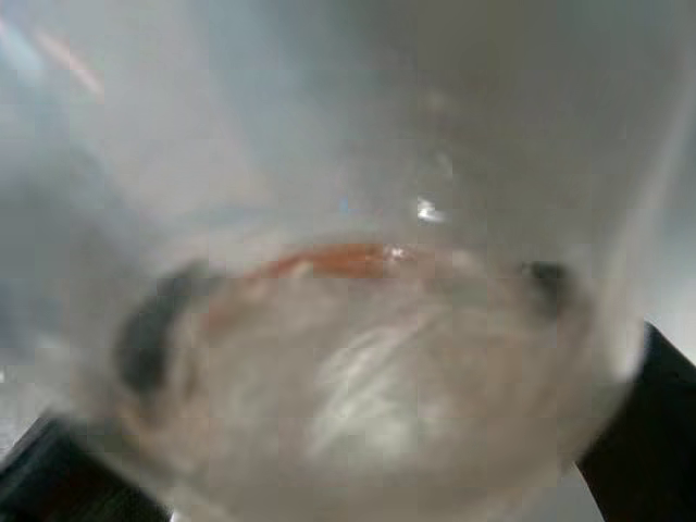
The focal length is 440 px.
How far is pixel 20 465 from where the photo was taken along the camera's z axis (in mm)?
58
